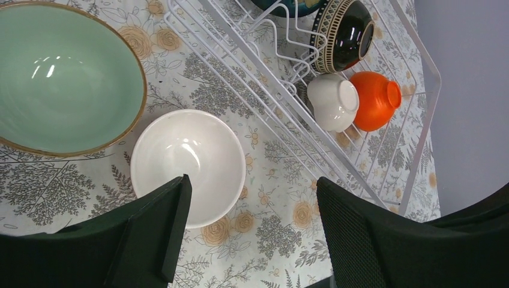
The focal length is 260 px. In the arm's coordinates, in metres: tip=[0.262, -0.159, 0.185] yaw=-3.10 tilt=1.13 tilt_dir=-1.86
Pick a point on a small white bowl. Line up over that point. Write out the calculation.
Small white bowl: pixel (188, 144)
Going straight down, the gripper lands at: (166, 182)
Error right in the image: about 0.018 m
Error up in the image: about 0.042 m
Image right, in the arm's axes = (cos(yaw), sin(yaw)) = (cos(-3.10), sin(-3.10)) = (-0.999, -0.042)
Image up, in the arm's axes = (-sin(yaw), cos(yaw)) = (0.042, -0.999)
Move = error right * image right + error up * image up = 0.018 * (-0.999, -0.042) + 0.042 * (0.042, -0.999) = (-0.016, -0.043) m
Target = tip + move = (0.262, -0.159) + (-0.016, -0.043) = (0.246, -0.202) m
Distance to move = sqrt((-0.016)^2 + (-0.043)^2) = 0.046 m
Lined up before moving (within 0.02 m)? 0.046 >= 0.02, so no
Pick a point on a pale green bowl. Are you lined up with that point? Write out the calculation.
Pale green bowl: pixel (73, 83)
Going straight down, the gripper lands at: (166, 182)
Error right in the image: about -0.096 m
Error up in the image: about 0.094 m
Image right, in the arm's axes = (cos(yaw), sin(yaw)) = (cos(-3.10), sin(-3.10)) = (-0.999, -0.042)
Image up, in the arm's axes = (-sin(yaw), cos(yaw)) = (0.042, -0.999)
Move = error right * image right + error up * image up = -0.096 * (-0.999, -0.042) + 0.094 * (0.042, -0.999) = (0.100, -0.090) m
Target = tip + move = (0.262, -0.159) + (0.100, -0.090) = (0.362, -0.249) m
Distance to move = sqrt(0.100^2 + (-0.090)^2) = 0.135 m
Lined up (within 0.02 m)? 0.135 >= 0.02, so no
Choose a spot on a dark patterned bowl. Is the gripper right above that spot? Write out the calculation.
Dark patterned bowl: pixel (343, 21)
Going straight down, the gripper lands at: (166, 182)
Error right in the image: about 0.183 m
Error up in the image: about 0.208 m
Image right, in the arm's axes = (cos(yaw), sin(yaw)) = (cos(-3.10), sin(-3.10)) = (-0.999, -0.042)
Image up, in the arm's axes = (-sin(yaw), cos(yaw)) = (0.042, -0.999)
Move = error right * image right + error up * image up = 0.183 * (-0.999, -0.042) + 0.208 * (0.042, -0.999) = (-0.174, -0.215) m
Target = tip + move = (0.262, -0.159) + (-0.174, -0.215) = (0.088, -0.374) m
Distance to move = sqrt((-0.174)^2 + (-0.215)^2) = 0.277 m
Lined up (within 0.02 m)? 0.277 >= 0.02, so no
